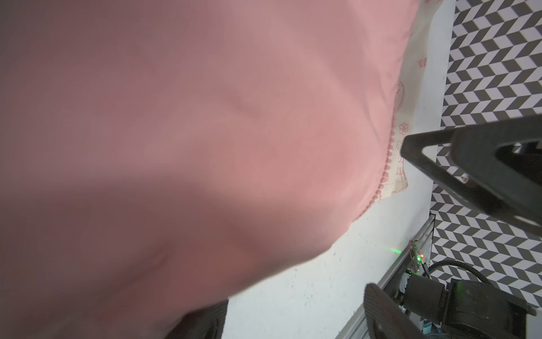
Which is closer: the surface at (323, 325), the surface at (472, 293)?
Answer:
The surface at (323, 325)
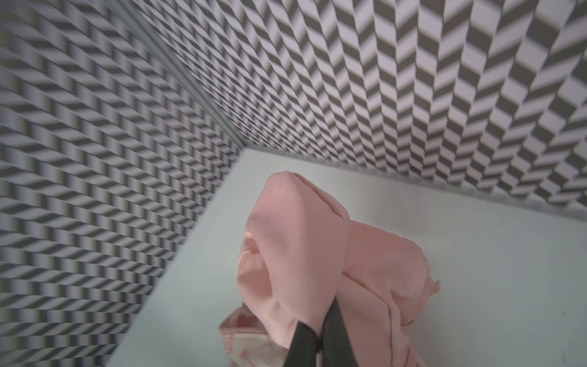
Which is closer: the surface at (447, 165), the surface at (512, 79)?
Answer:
The surface at (512, 79)
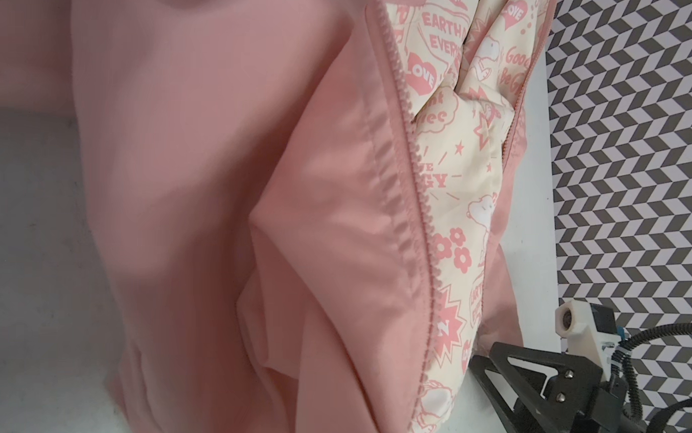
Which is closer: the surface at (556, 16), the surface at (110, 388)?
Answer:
The surface at (110, 388)
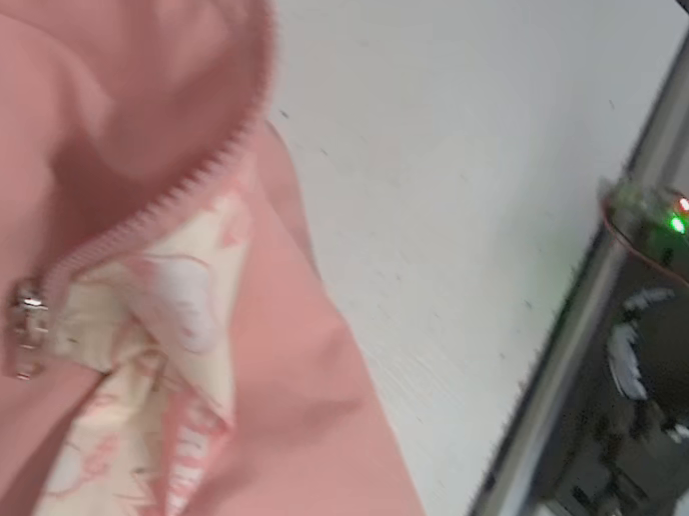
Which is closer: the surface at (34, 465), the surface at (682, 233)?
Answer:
The surface at (34, 465)
